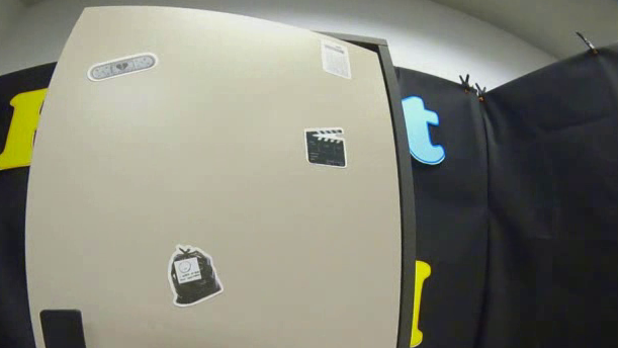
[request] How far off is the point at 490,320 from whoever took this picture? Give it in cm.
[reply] 90.6
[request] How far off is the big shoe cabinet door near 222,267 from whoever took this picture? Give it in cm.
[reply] 25.2
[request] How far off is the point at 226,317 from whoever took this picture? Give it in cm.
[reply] 24.1
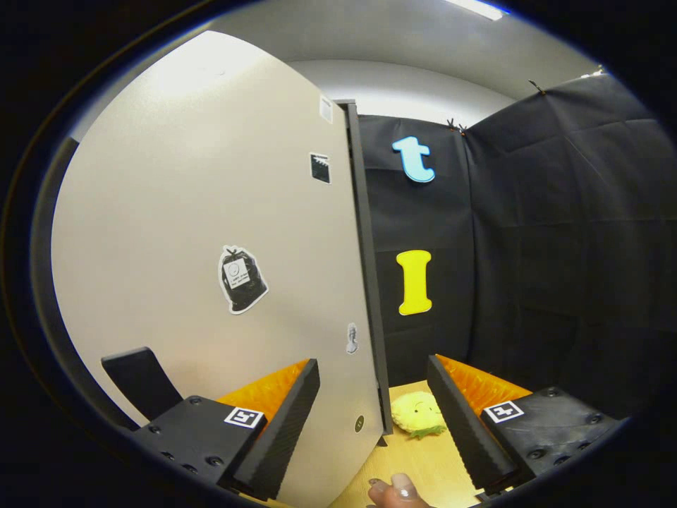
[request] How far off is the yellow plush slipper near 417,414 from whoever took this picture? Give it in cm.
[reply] 48.1
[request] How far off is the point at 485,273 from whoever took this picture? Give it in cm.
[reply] 91.6
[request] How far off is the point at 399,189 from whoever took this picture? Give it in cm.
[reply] 93.8
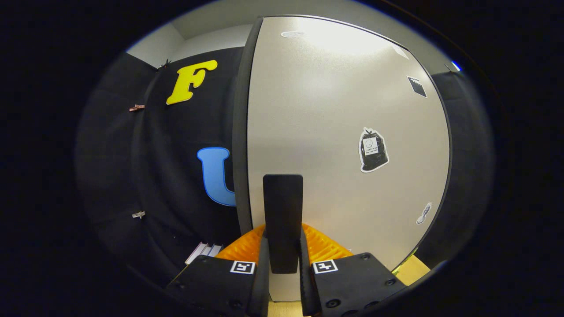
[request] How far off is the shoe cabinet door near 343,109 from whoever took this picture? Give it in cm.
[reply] 13.7
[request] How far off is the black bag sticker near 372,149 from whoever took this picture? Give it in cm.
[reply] 14.3
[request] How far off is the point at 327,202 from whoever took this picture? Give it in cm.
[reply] 14.5
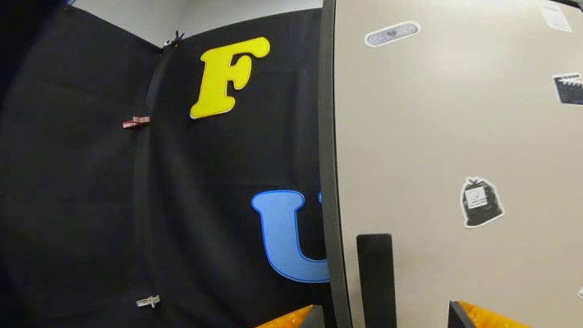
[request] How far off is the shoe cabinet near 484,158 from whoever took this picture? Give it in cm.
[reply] 19.9
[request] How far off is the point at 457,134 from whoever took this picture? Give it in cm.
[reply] 21.1
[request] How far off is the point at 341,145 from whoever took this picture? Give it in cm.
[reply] 25.1
